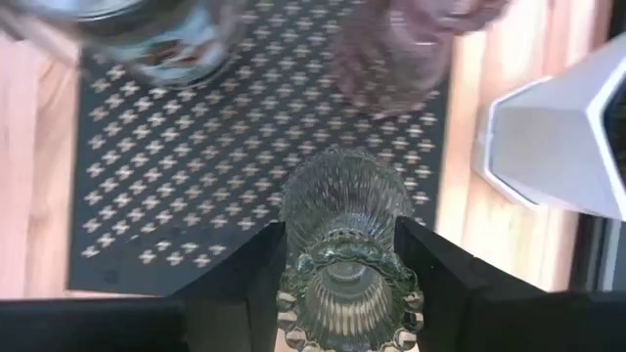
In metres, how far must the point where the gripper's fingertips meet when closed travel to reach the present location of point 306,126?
0.095

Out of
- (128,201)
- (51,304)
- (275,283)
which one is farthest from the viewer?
(128,201)

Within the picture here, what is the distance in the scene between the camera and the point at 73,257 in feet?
0.595

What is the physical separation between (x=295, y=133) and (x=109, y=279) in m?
0.139

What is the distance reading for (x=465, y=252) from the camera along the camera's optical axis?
79 mm

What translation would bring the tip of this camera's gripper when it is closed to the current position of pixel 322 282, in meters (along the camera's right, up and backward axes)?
(-0.007, -0.011, 0.019)

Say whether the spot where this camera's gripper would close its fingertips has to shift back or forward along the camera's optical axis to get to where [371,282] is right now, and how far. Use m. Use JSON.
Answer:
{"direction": "back", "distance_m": 0.020}

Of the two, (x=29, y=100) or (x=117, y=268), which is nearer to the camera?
(x=117, y=268)

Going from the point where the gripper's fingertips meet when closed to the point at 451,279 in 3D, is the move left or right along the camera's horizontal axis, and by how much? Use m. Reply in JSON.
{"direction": "right", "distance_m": 0.021}

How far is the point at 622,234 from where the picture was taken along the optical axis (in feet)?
1.089

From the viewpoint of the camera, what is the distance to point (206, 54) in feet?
0.493

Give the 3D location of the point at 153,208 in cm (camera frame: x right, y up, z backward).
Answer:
(-9.1, -1.8, -18.4)

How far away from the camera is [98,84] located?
0.178m

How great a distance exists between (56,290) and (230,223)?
25.8cm

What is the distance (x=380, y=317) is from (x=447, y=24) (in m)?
0.096

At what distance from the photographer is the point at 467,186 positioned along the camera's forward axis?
1.110ft

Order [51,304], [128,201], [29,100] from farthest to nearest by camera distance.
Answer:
[29,100], [128,201], [51,304]

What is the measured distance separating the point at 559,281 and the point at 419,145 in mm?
297

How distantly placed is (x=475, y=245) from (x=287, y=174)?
0.847 ft

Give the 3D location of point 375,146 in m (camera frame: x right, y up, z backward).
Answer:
(0.039, 0.020, -0.191)

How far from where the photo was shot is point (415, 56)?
142mm

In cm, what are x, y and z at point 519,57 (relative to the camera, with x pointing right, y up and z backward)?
(22.4, 13.0, -33.6)

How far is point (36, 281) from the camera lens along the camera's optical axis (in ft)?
1.030

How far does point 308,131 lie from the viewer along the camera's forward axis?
189 millimetres

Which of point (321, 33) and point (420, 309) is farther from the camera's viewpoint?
point (321, 33)

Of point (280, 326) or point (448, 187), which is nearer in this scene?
point (280, 326)

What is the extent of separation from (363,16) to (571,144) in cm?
17.4
